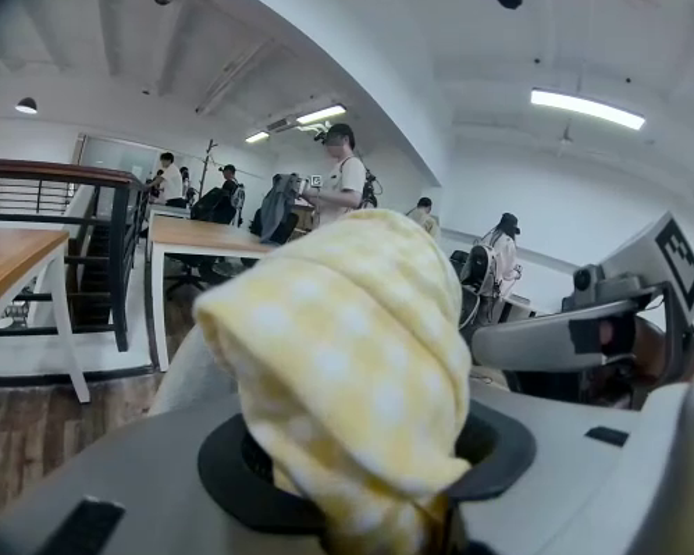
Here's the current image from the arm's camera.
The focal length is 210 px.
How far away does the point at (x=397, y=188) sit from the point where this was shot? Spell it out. Three hundred forty centimetres
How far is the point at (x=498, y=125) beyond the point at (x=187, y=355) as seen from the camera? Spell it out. One hundred eighty-seven centimetres
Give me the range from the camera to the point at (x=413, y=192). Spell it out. Three hundred twenty-three centimetres
